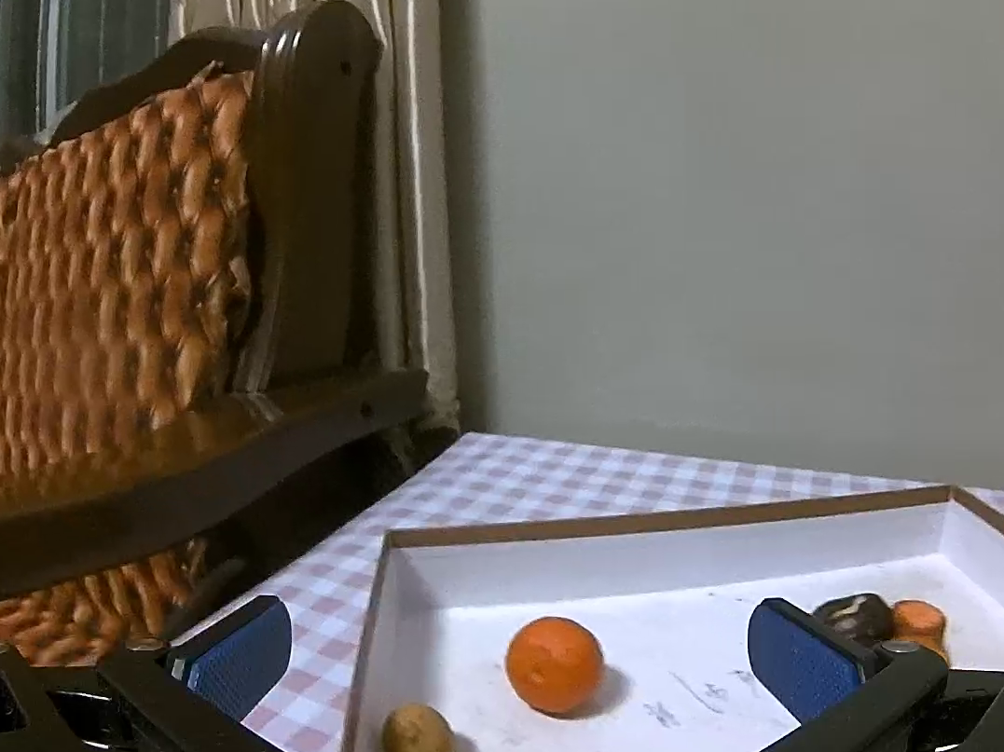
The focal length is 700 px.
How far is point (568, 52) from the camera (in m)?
0.546
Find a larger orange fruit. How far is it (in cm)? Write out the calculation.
Location: (556, 663)
Endpoints: (520, 629), (588, 698)
Size in pixels = √((588 − 520)² + (698 − 629)²) = 97 px
Real size ≈ 3.8 cm
Distance = focal length × real size ÷ size in pixels = 700 × 3.8 ÷ 97 = 27.4 cm
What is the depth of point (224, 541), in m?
0.497
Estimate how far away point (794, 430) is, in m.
0.556
